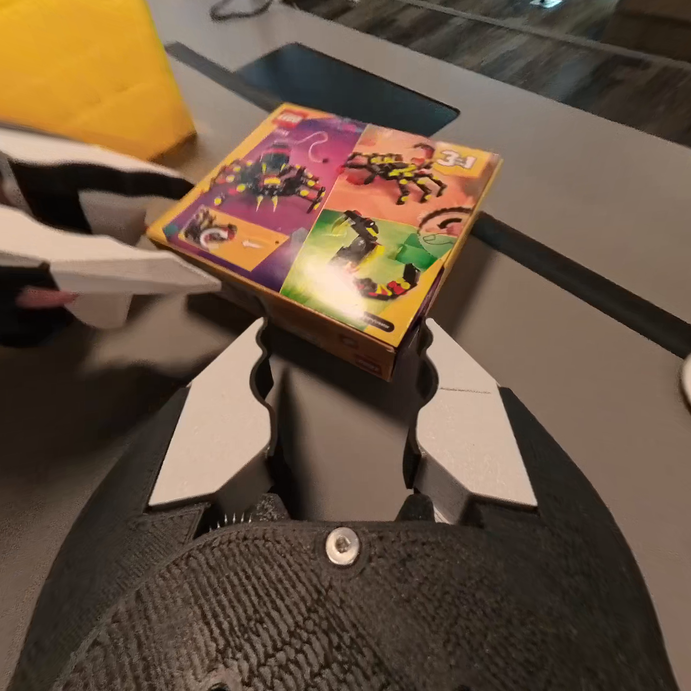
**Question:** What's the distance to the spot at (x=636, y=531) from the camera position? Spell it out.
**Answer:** Twelve centimetres.

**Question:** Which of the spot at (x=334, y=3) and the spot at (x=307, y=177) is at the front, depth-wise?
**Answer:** The spot at (x=307, y=177).

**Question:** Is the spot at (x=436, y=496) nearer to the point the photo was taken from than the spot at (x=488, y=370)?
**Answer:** Yes.

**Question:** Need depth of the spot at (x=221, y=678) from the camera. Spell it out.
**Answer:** Four centimetres.

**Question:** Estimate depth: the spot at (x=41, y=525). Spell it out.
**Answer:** Fourteen centimetres.

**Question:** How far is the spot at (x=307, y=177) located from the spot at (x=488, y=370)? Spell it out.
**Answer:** Fifteen centimetres.

